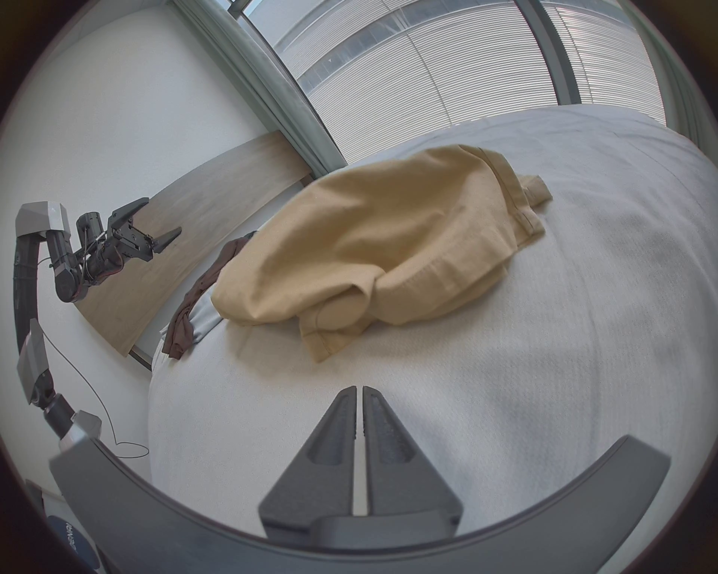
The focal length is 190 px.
What depth does the camera see the surface at (342, 163) at?
115.1 centimetres.

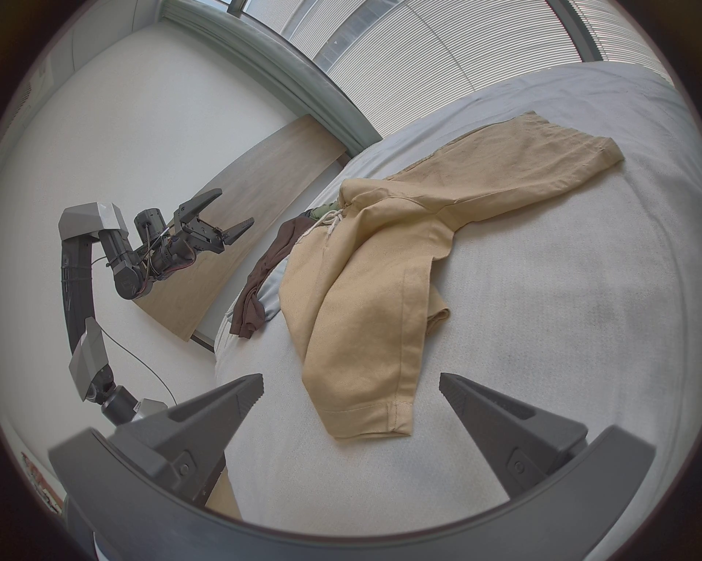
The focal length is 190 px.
What depth does the camera see the surface at (347, 400) at?
10.7 centimetres.

